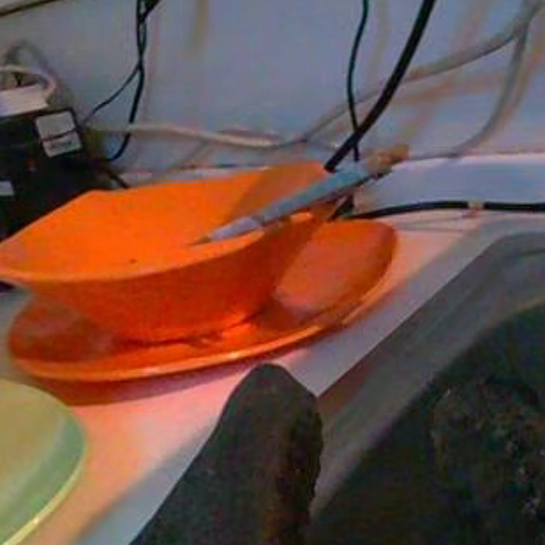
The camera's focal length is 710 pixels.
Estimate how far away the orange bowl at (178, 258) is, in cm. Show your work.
Actual size ≈ 12.9 cm
Edges: (14, 282), (307, 241)
Apparent size = √((307 - 14)² + (282 - 241)²) = 296 px
Depth = focal length · actual size / apparent size = 710 · 12.9 / 296 = 30.9 cm
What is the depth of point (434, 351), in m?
0.309
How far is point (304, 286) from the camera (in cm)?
37.5
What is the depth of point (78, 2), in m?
0.610
